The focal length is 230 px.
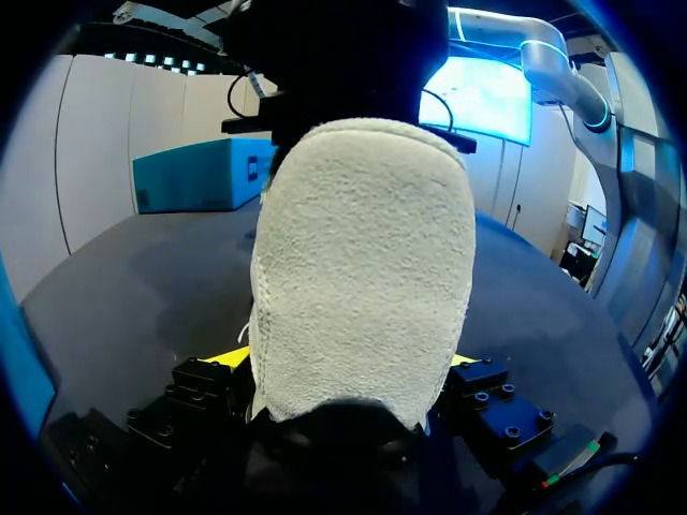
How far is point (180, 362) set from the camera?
110mm

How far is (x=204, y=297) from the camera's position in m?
0.171

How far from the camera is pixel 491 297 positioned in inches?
7.91

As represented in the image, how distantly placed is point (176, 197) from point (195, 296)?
34.3 cm

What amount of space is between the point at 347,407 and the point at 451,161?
2.72 inches

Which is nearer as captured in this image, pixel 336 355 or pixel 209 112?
pixel 336 355

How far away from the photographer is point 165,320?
5.47 inches

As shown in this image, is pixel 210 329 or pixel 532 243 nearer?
pixel 210 329

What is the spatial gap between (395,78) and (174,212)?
0.501 meters

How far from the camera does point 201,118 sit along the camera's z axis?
5.737ft

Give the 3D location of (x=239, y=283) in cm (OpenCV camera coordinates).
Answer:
(-9.4, 2.0, 19.6)

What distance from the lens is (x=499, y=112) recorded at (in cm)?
102.8

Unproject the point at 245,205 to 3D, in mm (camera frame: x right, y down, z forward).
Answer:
(-200, -119, 432)

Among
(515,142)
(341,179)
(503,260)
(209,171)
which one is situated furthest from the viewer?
(515,142)

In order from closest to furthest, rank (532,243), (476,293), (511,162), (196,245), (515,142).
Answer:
(476,293)
(196,245)
(515,142)
(511,162)
(532,243)

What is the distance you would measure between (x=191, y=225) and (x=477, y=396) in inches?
16.27

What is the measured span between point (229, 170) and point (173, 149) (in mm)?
148

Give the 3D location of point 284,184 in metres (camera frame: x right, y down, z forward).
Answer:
(-0.014, -0.019, 0.051)

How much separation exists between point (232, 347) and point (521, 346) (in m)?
0.226

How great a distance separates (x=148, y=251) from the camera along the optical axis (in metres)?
0.233

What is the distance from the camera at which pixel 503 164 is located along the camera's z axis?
5.540ft

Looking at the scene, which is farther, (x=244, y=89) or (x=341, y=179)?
(x=244, y=89)

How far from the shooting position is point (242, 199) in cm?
42.3
